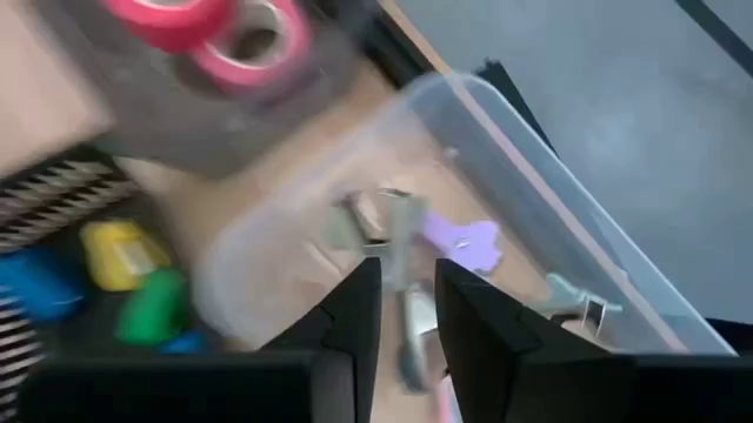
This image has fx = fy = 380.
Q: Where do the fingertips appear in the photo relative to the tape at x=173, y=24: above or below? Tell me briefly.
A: In the photo, the fingertips are below the tape at x=173, y=24.
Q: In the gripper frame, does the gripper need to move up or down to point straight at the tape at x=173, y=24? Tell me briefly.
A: The gripper should go up.
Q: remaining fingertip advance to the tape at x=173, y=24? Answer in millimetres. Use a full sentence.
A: The forward offset of the tape at x=173, y=24 from the gripper's fingertips along the approach axis is 101 mm.
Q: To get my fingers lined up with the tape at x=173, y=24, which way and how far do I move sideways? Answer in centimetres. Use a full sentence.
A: To be in line with the tape at x=173, y=24, the fingertips should slide 10.6 cm left.
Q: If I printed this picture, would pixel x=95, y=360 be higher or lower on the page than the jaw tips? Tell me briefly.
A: In the picture, pixel x=95, y=360 appears lower than the jaw tips.
